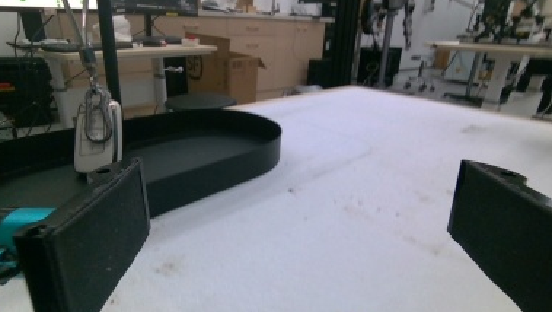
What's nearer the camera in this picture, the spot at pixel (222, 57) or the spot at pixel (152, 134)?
spot at pixel (152, 134)
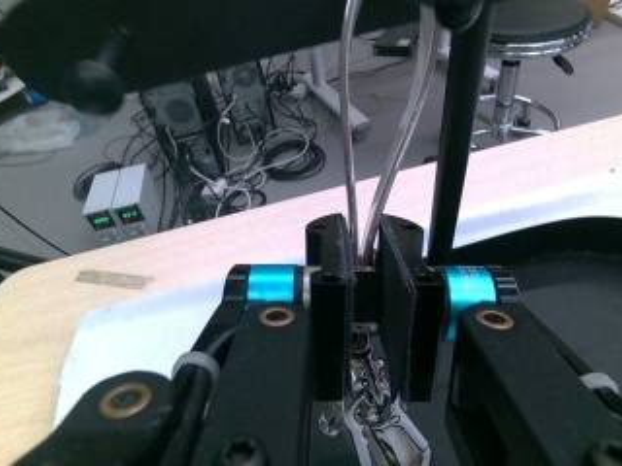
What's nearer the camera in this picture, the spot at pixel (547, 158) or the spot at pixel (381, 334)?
spot at pixel (381, 334)
